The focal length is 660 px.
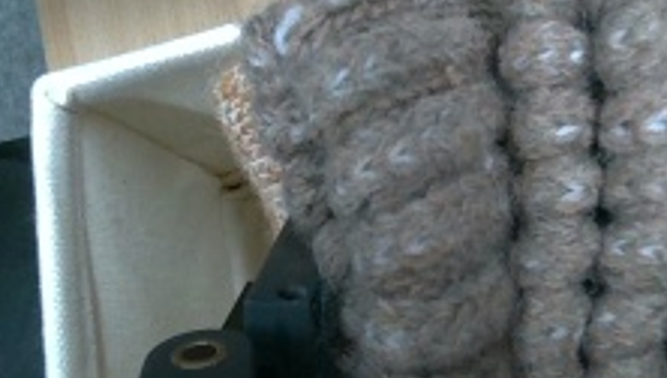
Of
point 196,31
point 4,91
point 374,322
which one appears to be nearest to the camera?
point 374,322

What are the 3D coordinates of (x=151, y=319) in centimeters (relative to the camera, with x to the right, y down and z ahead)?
(-3.7, 2.8, 14.3)

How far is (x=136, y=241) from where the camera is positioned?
0.468ft

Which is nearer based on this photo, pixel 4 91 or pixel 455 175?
pixel 455 175

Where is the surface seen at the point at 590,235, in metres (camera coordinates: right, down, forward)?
(0.030, 0.006, 0.074)

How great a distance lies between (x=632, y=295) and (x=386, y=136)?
3.5 cm

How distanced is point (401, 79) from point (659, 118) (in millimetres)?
30

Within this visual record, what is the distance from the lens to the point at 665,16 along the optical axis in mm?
70

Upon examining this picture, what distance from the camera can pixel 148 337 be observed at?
14.1 centimetres

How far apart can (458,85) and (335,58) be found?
14 millimetres

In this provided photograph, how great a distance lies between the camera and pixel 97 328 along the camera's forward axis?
12.3 centimetres

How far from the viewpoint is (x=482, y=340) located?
2.84 inches

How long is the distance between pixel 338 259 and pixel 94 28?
0.601ft

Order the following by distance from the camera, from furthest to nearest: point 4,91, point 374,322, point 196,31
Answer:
point 4,91
point 196,31
point 374,322

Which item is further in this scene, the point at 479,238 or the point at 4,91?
the point at 4,91

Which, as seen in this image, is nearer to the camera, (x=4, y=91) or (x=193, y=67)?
(x=193, y=67)

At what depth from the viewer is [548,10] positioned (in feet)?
0.241

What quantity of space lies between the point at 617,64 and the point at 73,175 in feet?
0.306

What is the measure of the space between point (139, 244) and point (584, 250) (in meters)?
0.099

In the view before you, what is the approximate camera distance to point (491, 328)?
7.3 cm

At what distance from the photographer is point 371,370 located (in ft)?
0.240

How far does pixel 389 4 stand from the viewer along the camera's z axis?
7.7cm

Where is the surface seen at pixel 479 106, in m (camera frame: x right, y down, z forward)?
(0.017, -0.010, 0.074)
